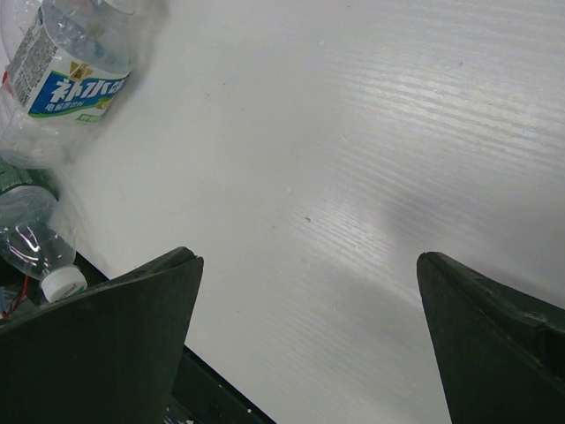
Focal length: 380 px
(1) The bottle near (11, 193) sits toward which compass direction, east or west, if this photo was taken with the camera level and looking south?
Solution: east
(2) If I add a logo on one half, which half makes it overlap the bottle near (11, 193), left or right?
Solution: left
